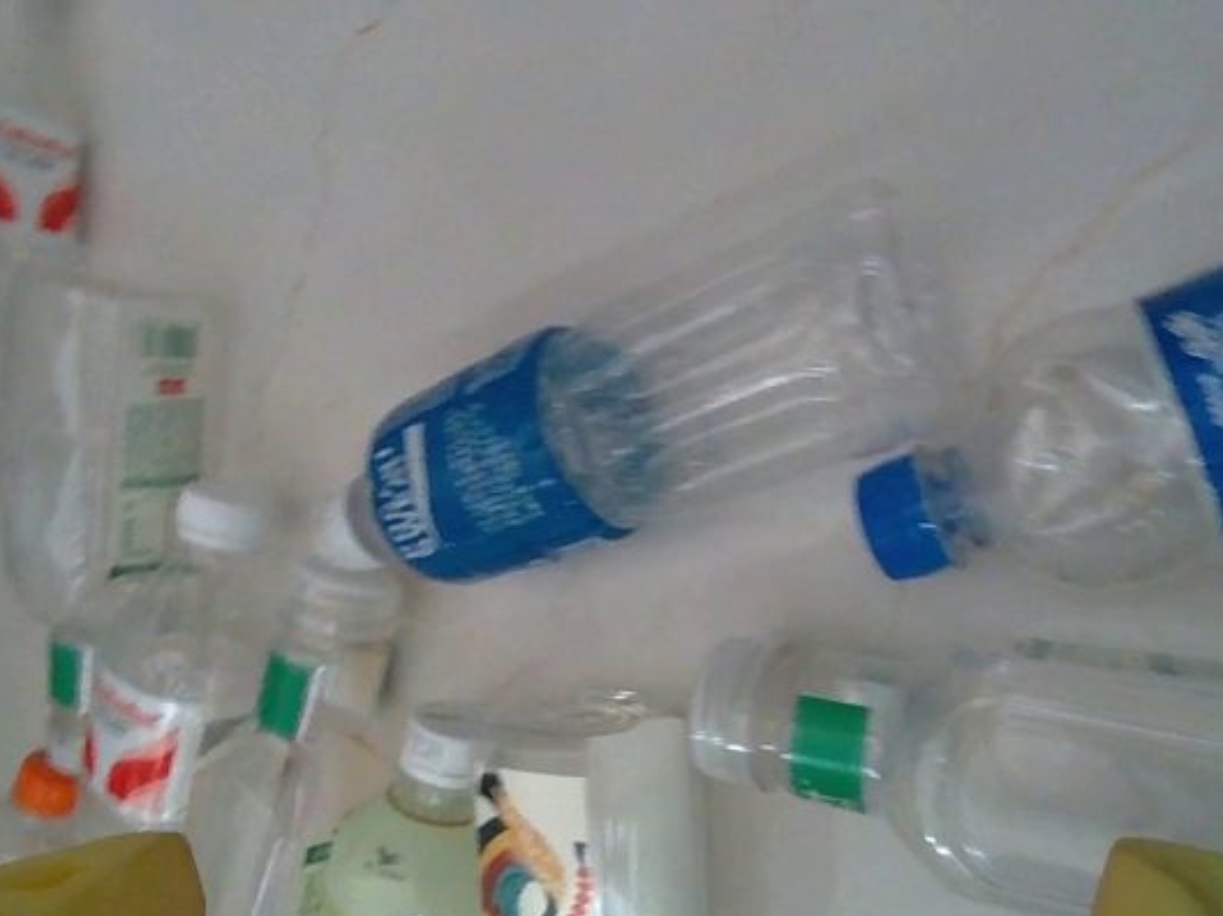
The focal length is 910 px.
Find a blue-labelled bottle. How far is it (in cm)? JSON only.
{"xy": [1177, 426], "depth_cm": 17.7}
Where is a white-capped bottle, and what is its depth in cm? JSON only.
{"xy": [1006, 762], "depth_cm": 21.0}
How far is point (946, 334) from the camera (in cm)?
24.7
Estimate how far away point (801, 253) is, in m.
0.260
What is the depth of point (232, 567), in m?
0.342
